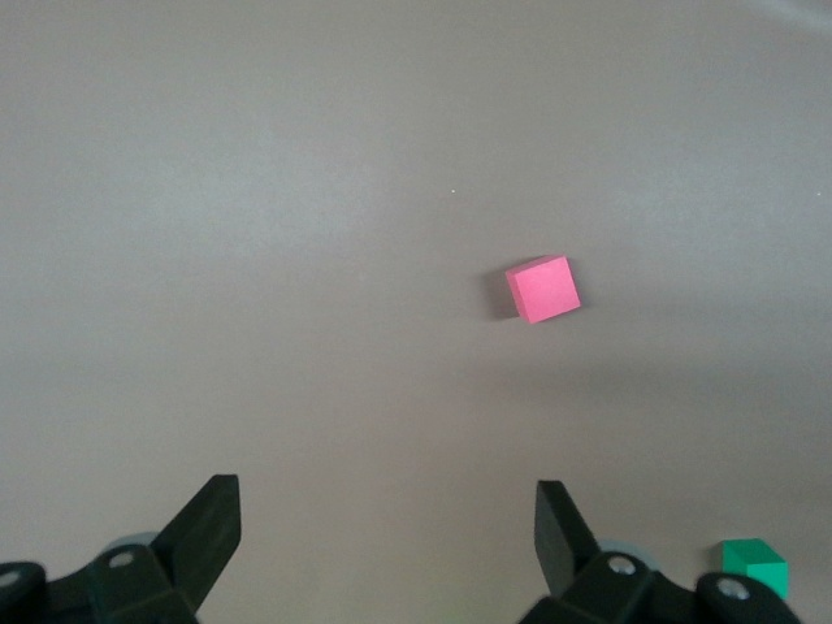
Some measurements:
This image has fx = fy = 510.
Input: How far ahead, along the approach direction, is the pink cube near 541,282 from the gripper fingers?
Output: Roughly 39.5 cm.
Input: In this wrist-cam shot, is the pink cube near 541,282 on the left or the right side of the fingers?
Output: Right.
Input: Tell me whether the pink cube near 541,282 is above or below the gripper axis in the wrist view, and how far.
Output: 6.6 cm up.
